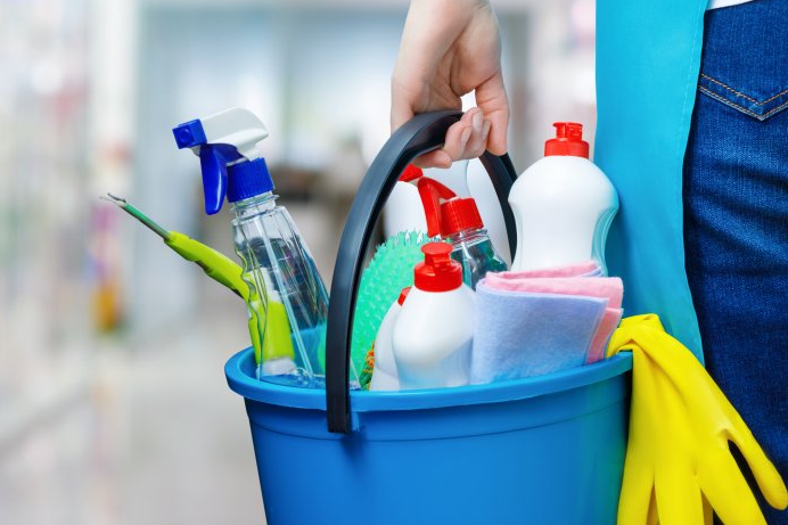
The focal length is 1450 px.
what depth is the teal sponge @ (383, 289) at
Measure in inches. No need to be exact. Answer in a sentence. The range from the camera to the teal sponge @ (383, 289) is 45 in.
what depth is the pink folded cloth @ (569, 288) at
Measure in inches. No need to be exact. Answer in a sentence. The range from the camera to the pink folded cloth @ (569, 288) is 39 in.
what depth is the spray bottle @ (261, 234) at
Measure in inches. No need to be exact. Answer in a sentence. The range from the camera to the spray bottle @ (261, 234) is 43 in.
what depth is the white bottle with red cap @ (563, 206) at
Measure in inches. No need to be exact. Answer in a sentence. The range from the camera to the white bottle with red cap @ (563, 206) is 42 in.
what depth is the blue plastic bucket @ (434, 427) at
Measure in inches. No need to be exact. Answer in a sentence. The range from the camera to the blue plastic bucket @ (434, 427) is 37 in.
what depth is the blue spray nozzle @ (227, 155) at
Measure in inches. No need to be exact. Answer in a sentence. The range from the camera to the blue spray nozzle @ (227, 155) is 41 in.
